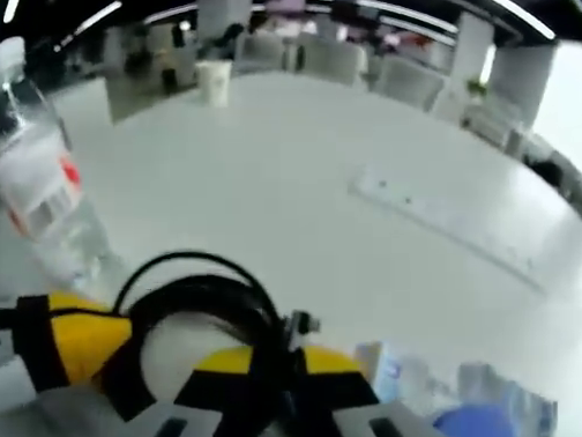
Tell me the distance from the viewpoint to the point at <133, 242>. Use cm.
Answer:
16.8
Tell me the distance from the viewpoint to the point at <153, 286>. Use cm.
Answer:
14.3
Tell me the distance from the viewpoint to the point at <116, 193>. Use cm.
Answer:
21.1
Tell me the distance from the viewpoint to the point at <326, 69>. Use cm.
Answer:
187.7
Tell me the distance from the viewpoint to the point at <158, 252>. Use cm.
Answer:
16.4
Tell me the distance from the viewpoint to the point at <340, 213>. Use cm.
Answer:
21.6
